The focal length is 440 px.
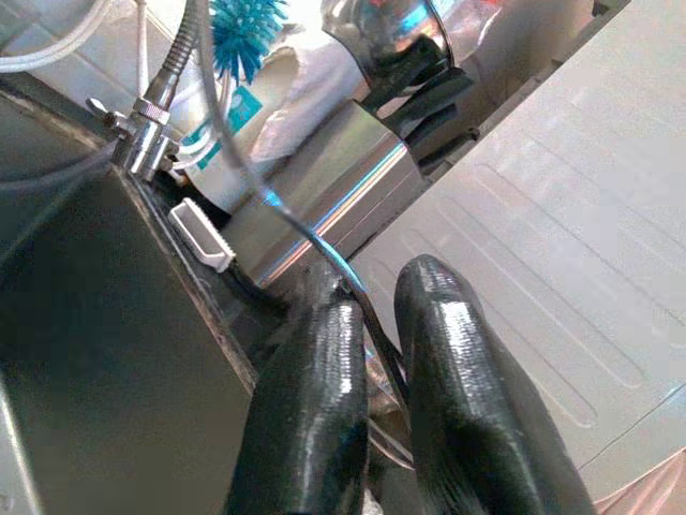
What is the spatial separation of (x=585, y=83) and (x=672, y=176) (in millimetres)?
191

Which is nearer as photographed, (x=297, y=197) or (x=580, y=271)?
(x=297, y=197)

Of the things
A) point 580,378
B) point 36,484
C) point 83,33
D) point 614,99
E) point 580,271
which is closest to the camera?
point 36,484

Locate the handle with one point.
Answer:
(312, 230)

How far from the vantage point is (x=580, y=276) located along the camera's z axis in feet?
1.701

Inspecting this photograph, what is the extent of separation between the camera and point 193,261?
395mm

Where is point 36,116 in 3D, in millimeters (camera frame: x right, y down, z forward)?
(-285, -128, 382)

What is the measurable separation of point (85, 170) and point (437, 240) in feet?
1.427

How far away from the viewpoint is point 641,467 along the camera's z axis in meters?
0.417

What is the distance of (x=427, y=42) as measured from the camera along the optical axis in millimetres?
448

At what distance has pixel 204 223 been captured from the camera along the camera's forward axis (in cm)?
42.5

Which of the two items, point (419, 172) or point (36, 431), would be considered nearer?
point (36, 431)

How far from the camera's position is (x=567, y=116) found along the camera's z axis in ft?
1.997

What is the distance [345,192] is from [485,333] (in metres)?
0.406

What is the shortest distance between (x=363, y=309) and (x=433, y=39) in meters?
0.447

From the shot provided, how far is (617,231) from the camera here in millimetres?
523

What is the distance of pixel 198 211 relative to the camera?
43.5 centimetres

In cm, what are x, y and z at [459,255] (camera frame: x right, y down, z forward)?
(15.1, 0.0, 57.8)
